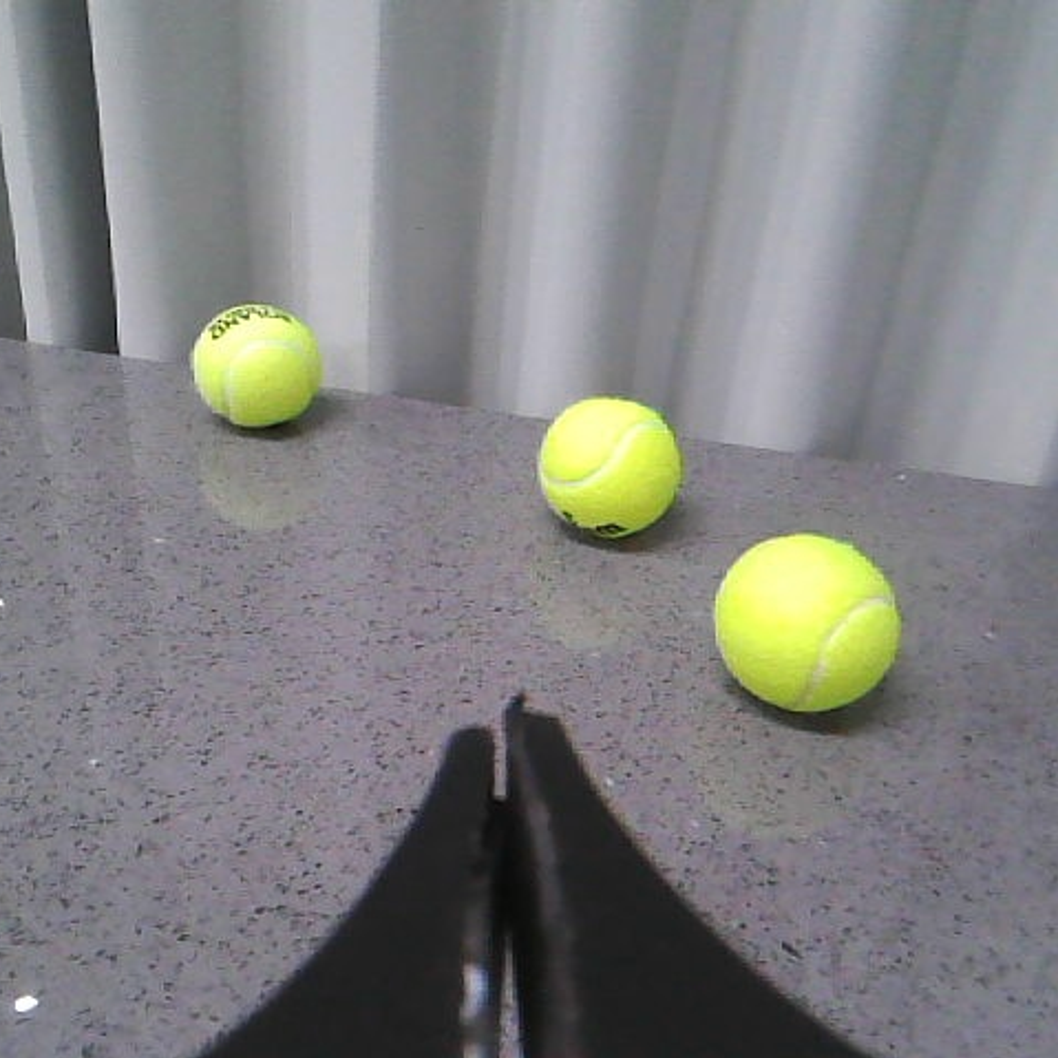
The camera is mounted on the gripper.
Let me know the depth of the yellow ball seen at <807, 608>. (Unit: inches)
15.4 in
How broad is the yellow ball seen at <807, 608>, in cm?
6.5 cm
